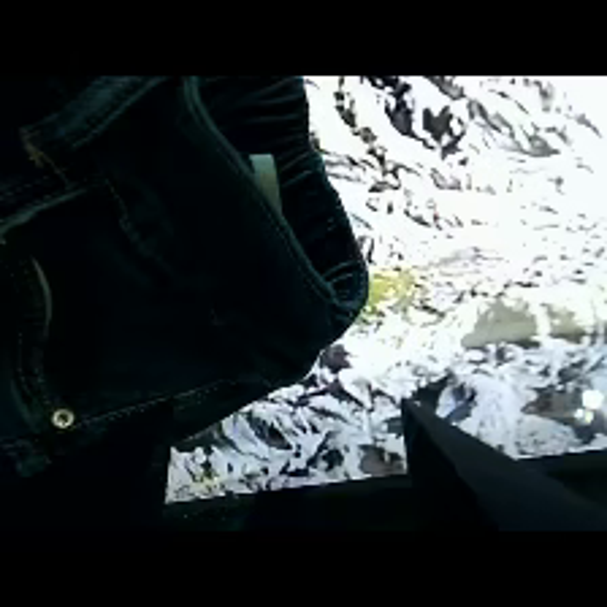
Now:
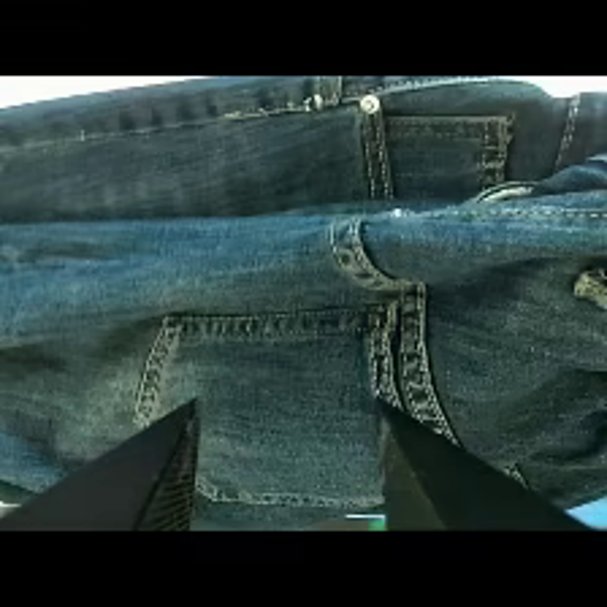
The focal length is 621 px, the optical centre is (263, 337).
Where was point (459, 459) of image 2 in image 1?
on the gripper
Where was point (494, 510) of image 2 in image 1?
on the gripper
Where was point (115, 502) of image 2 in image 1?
on the gripper
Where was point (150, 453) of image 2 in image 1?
on the gripper
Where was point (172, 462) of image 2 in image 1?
on the gripper
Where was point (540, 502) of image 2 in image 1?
on the gripper
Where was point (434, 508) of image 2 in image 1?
on the gripper
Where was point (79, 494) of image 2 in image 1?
on the gripper
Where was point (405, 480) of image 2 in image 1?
on the gripper
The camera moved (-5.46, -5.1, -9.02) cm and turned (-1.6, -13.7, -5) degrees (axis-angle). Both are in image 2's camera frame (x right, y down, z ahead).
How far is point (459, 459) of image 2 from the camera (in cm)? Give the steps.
Same point in image 1: it moves with the camera, so can't triangulate
Depth by eye: about 12.6 cm
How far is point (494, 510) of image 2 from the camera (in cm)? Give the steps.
Same point in image 1: it moves with the camera, so can't triangulate
Depth by eye: about 10.6 cm
